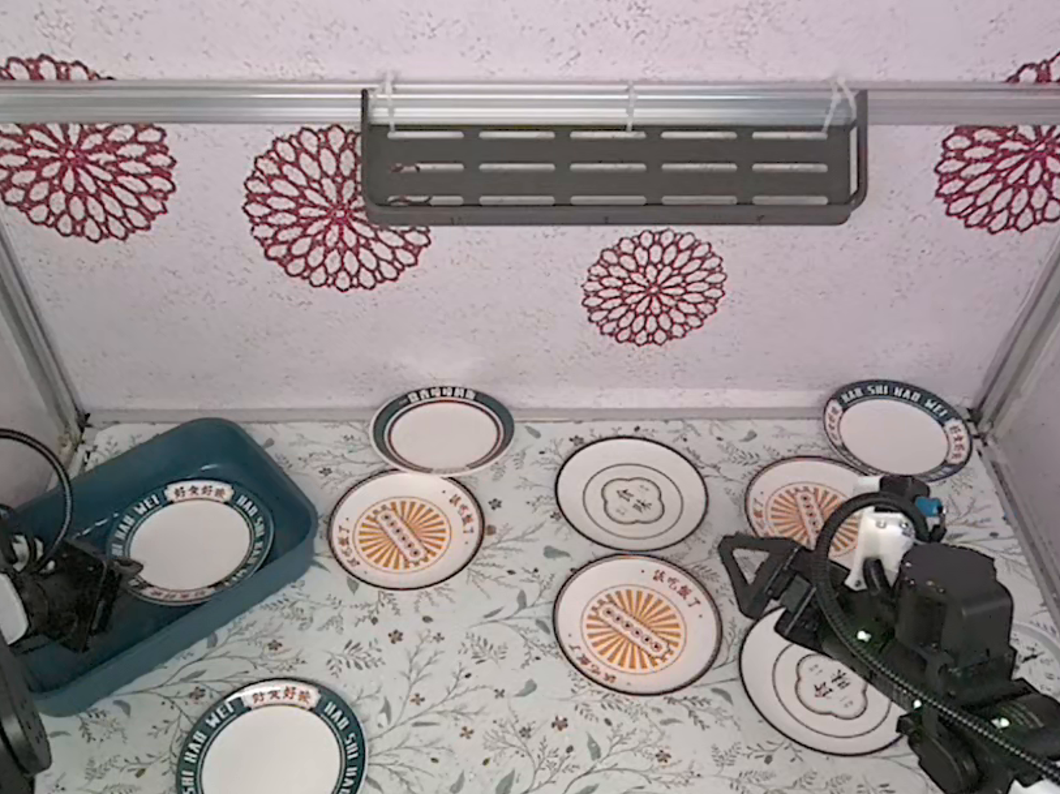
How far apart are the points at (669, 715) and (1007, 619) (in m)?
0.430
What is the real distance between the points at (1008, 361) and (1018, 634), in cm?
39.6
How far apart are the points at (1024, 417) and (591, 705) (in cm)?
70.8
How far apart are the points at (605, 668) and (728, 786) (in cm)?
16.5
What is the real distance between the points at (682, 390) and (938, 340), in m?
0.322
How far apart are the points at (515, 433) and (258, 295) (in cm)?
35.3
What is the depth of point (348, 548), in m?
1.102
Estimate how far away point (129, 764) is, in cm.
94.3
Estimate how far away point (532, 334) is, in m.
1.206
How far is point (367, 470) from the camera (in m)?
1.190
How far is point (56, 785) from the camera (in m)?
0.926
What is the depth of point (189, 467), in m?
1.169
